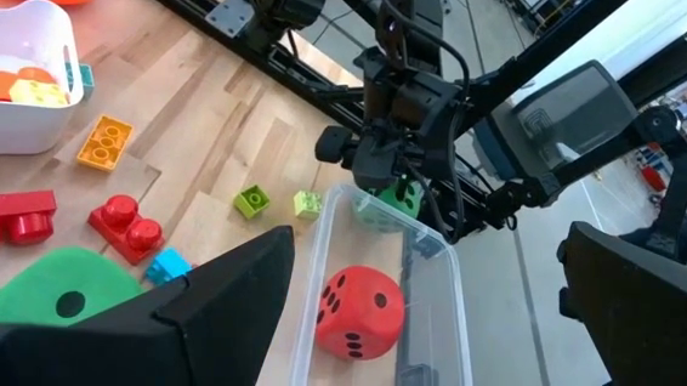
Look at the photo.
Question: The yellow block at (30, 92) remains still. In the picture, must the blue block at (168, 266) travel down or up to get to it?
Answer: up

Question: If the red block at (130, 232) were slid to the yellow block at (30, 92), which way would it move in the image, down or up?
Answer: up

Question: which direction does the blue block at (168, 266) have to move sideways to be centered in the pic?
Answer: right

